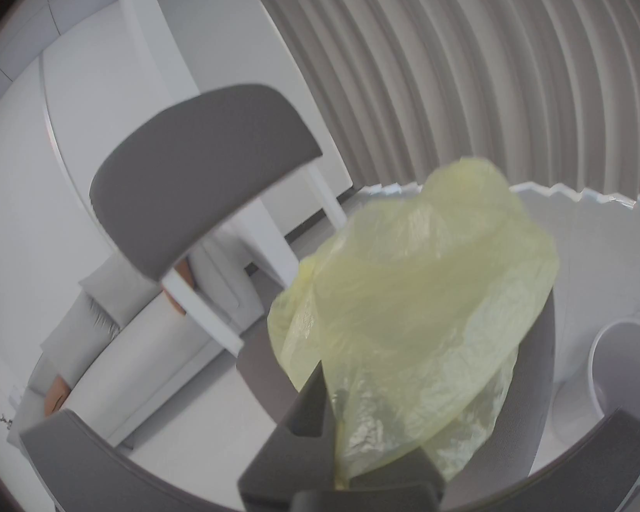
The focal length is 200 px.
Question: what is distance of the spot at pixel x=213, y=404 to the camera
In cm, please. Roughly is fine. Format: JSON
Answer: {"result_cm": 72}

Question: Which of the spot at pixel x=198, y=415 and the spot at pixel x=338, y=189 is at the front, depth-wise? Format: JSON
Answer: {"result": "spot at pixel x=198, y=415"}

Question: camera to the spot at pixel x=217, y=280 longer than camera to the spot at pixel x=257, y=411? Format: JSON
Answer: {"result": true}

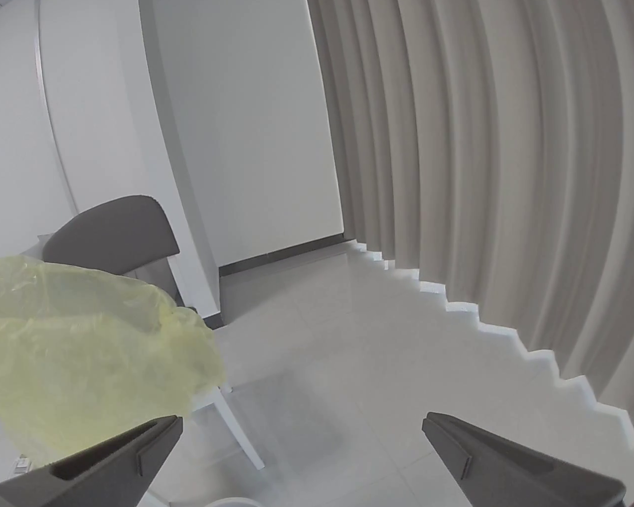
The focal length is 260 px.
Question: what is distance of the spot at pixel x=421, y=84 to the camera
In cm, please. Roughly is fine. Format: JSON
Answer: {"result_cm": 107}

Question: Which of the spot at pixel x=413, y=411 and the spot at pixel x=446, y=358 is at the front, depth-wise? Format: JSON
Answer: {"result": "spot at pixel x=413, y=411"}

Question: camera to the spot at pixel x=244, y=116 longer than camera to the spot at pixel x=458, y=311? Format: JSON
Answer: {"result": true}

